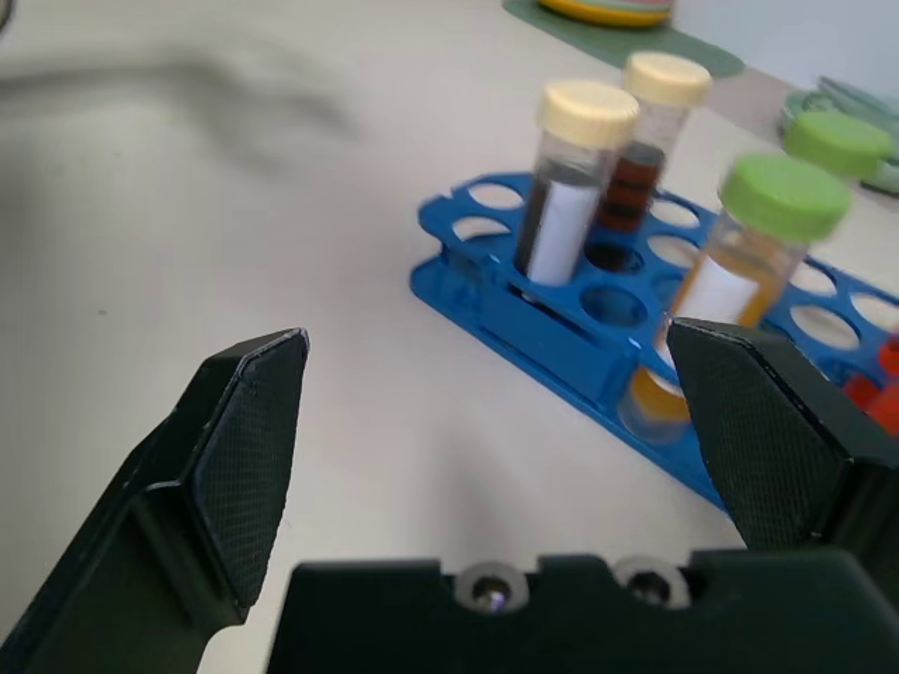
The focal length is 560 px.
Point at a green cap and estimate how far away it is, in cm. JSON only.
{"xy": [784, 197], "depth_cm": 15.6}
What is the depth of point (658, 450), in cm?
22.1
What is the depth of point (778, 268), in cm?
17.0
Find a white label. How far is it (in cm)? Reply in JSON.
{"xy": [569, 207], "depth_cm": 20.7}
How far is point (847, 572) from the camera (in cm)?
4.8
